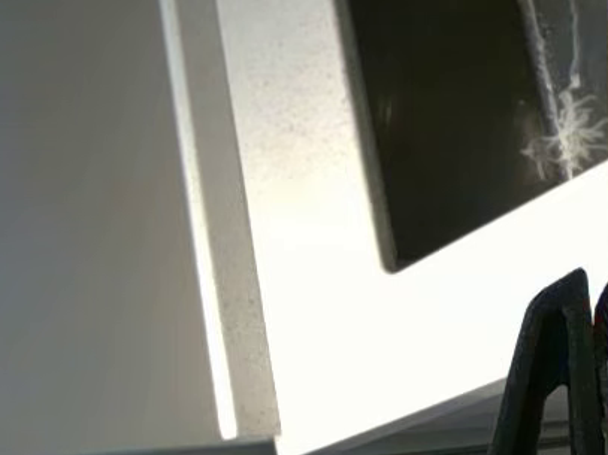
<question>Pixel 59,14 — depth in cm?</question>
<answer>Measured from the camera, pixel 59,14 is 89.6 centimeters away.</answer>
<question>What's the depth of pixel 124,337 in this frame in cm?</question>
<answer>The camera depth at pixel 124,337 is 79.7 centimeters.</answer>
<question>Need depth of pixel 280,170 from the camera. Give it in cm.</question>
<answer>Pixel 280,170 sits 82.8 centimeters from the camera.</answer>
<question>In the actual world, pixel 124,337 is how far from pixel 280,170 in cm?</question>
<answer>The segment joining pixel 124,337 and pixel 280,170 has a length of 17.9 centimeters.</answer>
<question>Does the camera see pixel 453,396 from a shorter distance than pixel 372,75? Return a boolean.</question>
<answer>true</answer>
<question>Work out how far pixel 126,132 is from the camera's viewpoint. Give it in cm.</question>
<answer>The estimated depth of pixel 126,132 from the camera is 88.0 centimeters.</answer>
